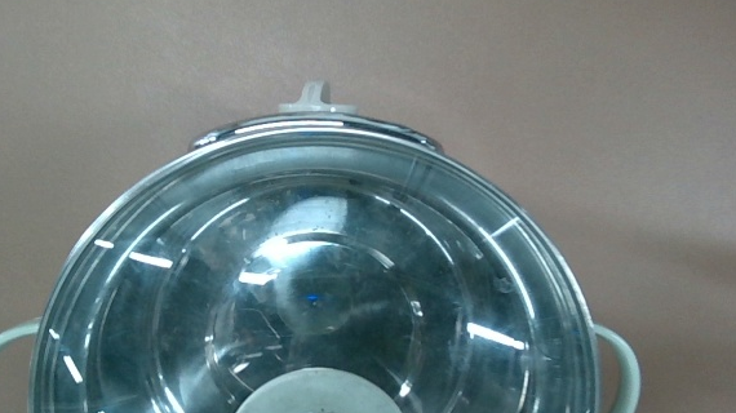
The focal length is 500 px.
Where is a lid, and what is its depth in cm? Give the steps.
Pixel: (322, 240)
Opposite edges: (35, 347), (594, 347)
Span in pixels = 594 - 35 = 559 px
Physical span ~ 22.9 cm
Distance = focal length * physical span / span in pixels = 500 * 22.9 / 559 = 20.5 cm
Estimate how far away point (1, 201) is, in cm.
31.8
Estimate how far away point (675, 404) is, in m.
0.380
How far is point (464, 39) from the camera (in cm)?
31.8
